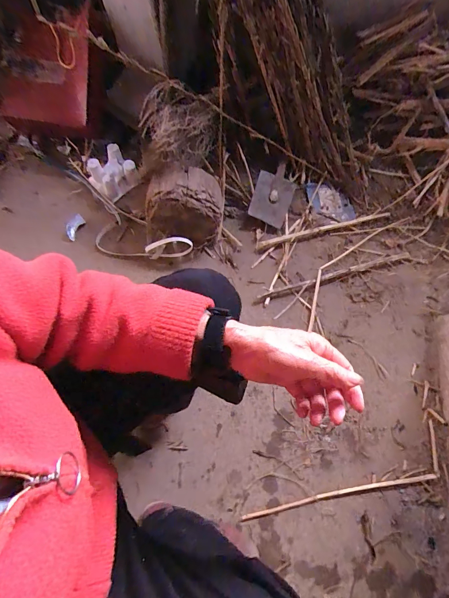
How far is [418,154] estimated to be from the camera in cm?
95.0

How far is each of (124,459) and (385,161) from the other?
3.454 ft

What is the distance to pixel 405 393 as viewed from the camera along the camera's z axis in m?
0.77

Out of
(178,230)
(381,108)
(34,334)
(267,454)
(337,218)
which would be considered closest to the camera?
(34,334)

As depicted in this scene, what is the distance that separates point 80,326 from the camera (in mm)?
339

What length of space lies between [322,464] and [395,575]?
0.781ft

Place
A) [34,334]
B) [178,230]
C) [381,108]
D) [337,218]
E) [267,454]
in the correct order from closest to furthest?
[34,334]
[267,454]
[178,230]
[337,218]
[381,108]

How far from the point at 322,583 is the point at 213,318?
63.2 cm

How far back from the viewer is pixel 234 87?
857 mm

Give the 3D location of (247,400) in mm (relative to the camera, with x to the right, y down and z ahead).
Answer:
(54, 236, 767)

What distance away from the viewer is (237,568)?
40.0 cm

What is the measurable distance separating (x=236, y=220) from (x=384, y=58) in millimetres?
602

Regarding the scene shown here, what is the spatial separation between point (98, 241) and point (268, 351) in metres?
0.73

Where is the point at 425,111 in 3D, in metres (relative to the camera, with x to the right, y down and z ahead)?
(0.586, -0.549, 0.966)

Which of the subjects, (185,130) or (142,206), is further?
(142,206)

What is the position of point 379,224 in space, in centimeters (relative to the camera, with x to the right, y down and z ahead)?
(43.0, -20.8, 92.0)

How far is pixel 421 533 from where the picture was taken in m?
0.67

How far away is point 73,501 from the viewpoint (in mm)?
239

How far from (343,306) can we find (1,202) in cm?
100.7

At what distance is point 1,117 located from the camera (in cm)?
100.8

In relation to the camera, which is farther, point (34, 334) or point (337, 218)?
point (337, 218)

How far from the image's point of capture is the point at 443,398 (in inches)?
29.31

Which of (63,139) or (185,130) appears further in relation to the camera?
(63,139)
